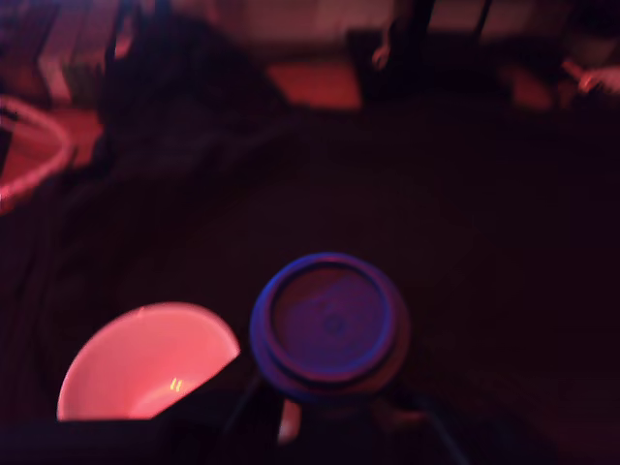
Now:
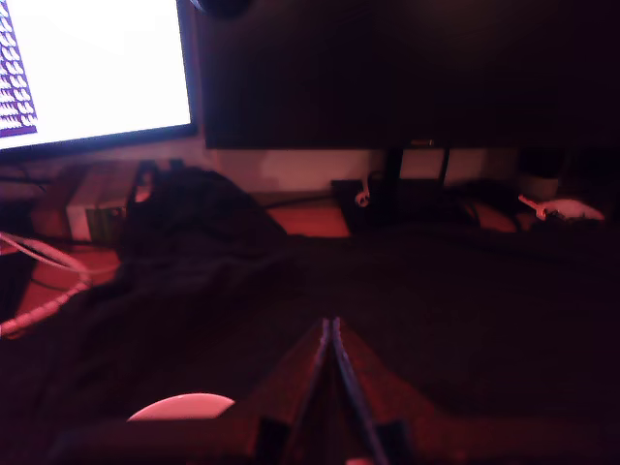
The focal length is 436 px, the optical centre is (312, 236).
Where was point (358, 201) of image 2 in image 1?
[375, 60]
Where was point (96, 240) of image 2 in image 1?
[75, 99]
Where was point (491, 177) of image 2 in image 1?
[537, 32]
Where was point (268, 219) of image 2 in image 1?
[267, 82]
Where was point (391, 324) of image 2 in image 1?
[392, 216]
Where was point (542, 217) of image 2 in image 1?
[585, 91]
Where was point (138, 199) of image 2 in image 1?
[117, 51]
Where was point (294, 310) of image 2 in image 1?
[289, 196]
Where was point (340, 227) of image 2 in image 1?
[351, 92]
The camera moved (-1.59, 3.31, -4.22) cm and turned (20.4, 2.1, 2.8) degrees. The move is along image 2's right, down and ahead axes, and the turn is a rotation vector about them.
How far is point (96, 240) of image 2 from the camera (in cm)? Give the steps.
Same point in image 1: (75, 99)
Lens distortion: small
Corrected for the turn = (75, 99) rotated by (-20.4, -2.1, -2.8) degrees = (62, 269)
Disparity in x = 62 - 96 = -34 px
Pixels from centre = 62 - 312 = -250 px
Depth = (focal length * move right - pixels from centre * move ahead) / disparity = (436 * (-1.59) - (-250) * (-4.22)) / (-34) = (-693.24 - 1055) / (-34) = -1748.24 / (-34) = 51.4 cm
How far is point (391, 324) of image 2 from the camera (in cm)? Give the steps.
Same point in image 1: (392, 216)
Lens distortion: small
Corrected for the turn = (392, 216) rotated by (-20.4, -2.1, -2.8) degrees = (382, 372)
Disparity in y = 372 - 324 = 48 px
Pixels from centre = 372 - 236 = 136 px
Depth = (focal length * move down - pixels from centre * move ahead) / disparity = (436 * 3.31 - 136 * (-4.22)) / 48 = (1443.16 - (-573.92)) / 48 = 2017.08 / 48 = 42.0 cm
